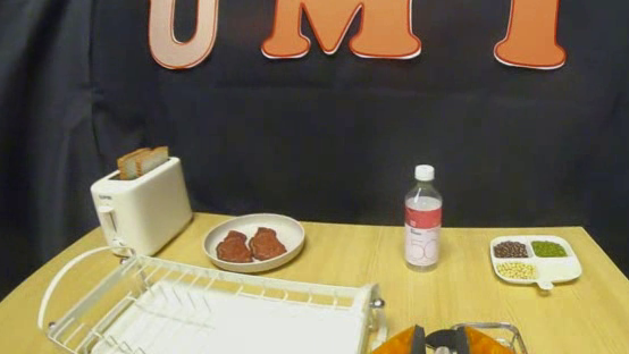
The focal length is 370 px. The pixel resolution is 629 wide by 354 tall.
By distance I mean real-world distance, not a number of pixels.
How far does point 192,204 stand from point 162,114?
11.26 inches

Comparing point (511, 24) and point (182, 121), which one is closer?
point (511, 24)

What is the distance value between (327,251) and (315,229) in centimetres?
10.0

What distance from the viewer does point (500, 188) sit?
71.4cm

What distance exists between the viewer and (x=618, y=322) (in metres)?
0.335

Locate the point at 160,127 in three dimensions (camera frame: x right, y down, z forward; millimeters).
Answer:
(-430, -147, 949)

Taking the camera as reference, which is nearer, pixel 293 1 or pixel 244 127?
pixel 293 1

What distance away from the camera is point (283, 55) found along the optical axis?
0.775 meters

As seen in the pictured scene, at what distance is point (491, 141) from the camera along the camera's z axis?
691 millimetres

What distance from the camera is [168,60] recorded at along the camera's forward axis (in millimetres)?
880

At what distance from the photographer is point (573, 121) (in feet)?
2.037

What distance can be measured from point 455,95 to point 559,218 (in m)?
0.395

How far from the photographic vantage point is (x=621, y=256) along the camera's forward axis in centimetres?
64.2

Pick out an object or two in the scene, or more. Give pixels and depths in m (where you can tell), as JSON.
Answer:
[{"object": "white dish rack", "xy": [211, 336], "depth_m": 0.434}, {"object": "wire basket", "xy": [495, 329]}, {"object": "bottle", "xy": [422, 217], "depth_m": 0.523}, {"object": "white toaster", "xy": [143, 205], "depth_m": 0.627}]

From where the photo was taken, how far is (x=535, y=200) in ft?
2.284

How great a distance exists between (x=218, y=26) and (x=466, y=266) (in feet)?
2.611

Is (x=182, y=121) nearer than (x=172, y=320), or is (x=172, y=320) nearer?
(x=172, y=320)

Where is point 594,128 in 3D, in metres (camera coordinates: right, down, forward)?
(0.572, -0.122, 0.609)
